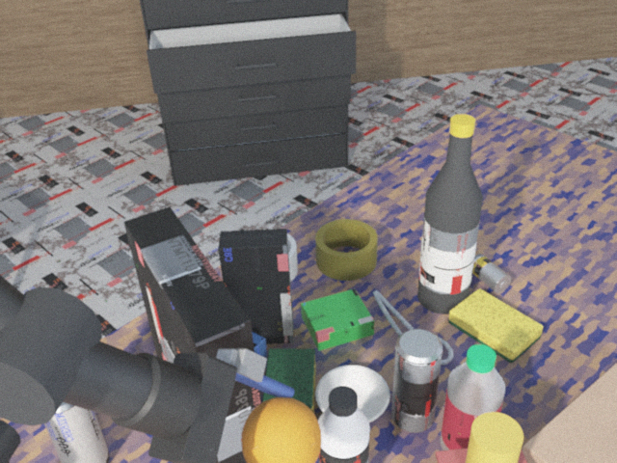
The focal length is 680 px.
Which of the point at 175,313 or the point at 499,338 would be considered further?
the point at 499,338

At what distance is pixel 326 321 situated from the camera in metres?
0.958

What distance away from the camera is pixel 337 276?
1067 mm

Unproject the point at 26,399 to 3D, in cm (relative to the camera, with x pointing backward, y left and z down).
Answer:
(-36.4, 15.1, 9.0)

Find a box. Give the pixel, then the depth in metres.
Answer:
(336, 319), 0.960 metres

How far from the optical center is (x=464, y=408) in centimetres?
74.5

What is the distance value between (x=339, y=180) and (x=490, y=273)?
181.9 centimetres

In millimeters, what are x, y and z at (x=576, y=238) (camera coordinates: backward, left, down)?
(-1132, -447, 12)

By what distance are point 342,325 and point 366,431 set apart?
25.3 cm

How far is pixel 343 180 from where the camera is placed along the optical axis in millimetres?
2818

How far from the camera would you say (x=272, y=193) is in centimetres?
276.3

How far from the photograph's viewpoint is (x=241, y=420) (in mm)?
662

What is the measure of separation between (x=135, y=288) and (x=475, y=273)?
5.060 ft

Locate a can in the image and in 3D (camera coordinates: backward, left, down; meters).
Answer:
(415, 380), at (-0.777, -0.123, 0.171)

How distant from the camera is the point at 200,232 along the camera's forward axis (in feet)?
8.425

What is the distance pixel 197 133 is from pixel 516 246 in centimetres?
180.1

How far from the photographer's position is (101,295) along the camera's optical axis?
2306mm

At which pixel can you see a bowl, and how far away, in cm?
(364, 386), 89.0 cm

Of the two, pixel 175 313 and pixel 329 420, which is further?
pixel 329 420
